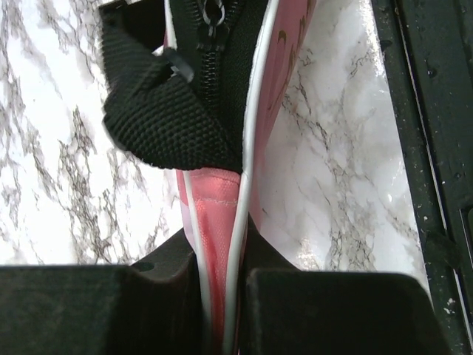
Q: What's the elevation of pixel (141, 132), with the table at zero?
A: Relative to the table, the height of pixel (141, 132) is 0.251 m.
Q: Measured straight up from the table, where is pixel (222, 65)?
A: Measured up from the table, pixel (222, 65) is at 0.233 m.
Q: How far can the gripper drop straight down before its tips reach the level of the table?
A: The tool tip's height over the table is 0.170 m.
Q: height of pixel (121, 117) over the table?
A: Measured up from the table, pixel (121, 117) is at 0.252 m.
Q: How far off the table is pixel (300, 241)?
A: Pixel (300, 241) is 0.000 m above the table.
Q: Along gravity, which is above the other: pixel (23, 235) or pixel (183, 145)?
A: Of pixel (23, 235) and pixel (183, 145), pixel (183, 145) is higher.
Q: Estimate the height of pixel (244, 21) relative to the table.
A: Measured up from the table, pixel (244, 21) is at 0.228 m.
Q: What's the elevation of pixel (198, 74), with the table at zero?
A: Measured up from the table, pixel (198, 74) is at 0.237 m.
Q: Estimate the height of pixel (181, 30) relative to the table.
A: Pixel (181, 30) is 0.235 m above the table.
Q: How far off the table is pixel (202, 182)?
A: Relative to the table, the height of pixel (202, 182) is 0.238 m.
